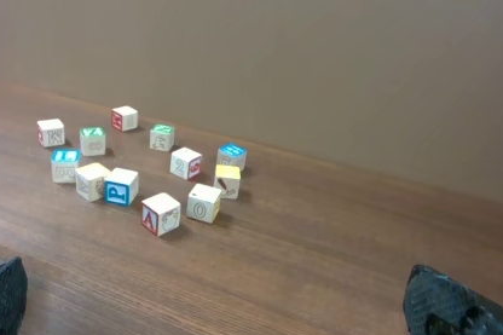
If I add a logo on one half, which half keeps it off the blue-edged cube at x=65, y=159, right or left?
right
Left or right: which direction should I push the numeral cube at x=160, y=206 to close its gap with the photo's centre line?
right
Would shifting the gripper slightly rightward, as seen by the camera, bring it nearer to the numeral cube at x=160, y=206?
no
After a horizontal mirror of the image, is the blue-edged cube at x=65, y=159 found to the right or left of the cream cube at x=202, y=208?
right
